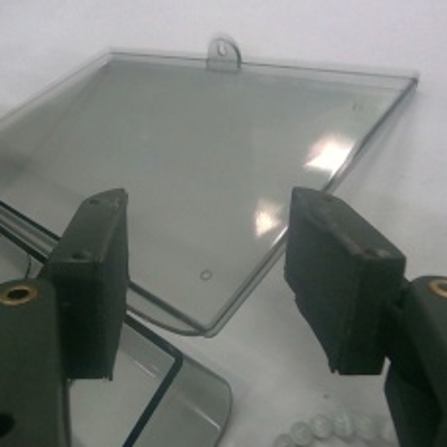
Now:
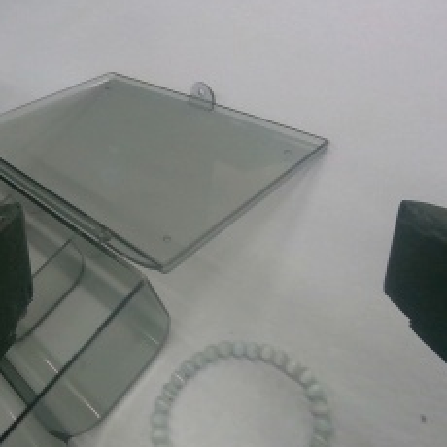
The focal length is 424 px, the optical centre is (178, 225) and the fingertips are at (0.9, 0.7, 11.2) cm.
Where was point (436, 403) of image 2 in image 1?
out of view
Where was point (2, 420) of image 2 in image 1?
out of view
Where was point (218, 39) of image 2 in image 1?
out of view
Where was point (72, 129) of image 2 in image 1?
[73, 130]
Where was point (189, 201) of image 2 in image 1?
[230, 202]
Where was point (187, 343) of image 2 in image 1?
[262, 416]
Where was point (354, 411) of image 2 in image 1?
out of view
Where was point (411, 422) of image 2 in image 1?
out of view
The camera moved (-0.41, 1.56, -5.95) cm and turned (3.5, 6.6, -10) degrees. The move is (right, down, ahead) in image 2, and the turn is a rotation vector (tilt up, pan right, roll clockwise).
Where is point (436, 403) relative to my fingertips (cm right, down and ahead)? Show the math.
Same point in image 1: out of view, so can't triangulate
Estimated depth ≈ 14.3 cm
Right of the camera = (x - centre x) · depth / focal length = (436 - 178) · 14.3 / 424 = 8.7 cm
Down from the camera = (y - centre y) · depth / focal length = (403 - 225) · 14.3 / 424 = 6.0 cm
Offset = (right, down, depth) - fingertips = (8.7, 6.0, 14.3) - (0.9, 0.7, 11.2) = (7.8, 5.3, 3.1) cm
Would closing now pinch that exact spot? no
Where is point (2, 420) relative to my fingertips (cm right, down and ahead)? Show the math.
Same point in image 1: out of view, so can't triangulate
Estimated depth ≈ 17.9 cm
Right of the camera = (x - centre x) · depth / focal length = (2 - 178) · 17.9 / 424 = -7.4 cm
Down from the camera = (y - centre y) · depth / focal length = (420 - 225) · 17.9 / 424 = 8.2 cm
Offset = (right, down, depth) - fingertips = (-7.4, 8.2, 17.9) - (0.9, 0.7, 11.2) = (-8.3, 7.5, 6.7) cm
Would closing now pinch that exact spot? no
